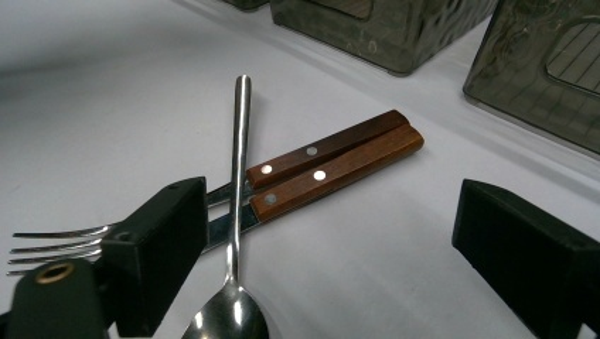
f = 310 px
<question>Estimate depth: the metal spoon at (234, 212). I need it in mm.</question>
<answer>Roughly 148 millimetres</answer>
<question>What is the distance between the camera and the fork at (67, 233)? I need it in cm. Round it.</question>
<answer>Roughly 15 centimetres</answer>
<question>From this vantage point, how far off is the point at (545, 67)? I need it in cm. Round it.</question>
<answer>Roughly 16 centimetres</answer>
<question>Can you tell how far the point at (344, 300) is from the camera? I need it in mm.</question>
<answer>Roughly 125 millimetres</answer>
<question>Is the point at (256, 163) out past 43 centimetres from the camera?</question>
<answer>No</answer>
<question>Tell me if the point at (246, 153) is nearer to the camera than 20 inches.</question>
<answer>Yes</answer>
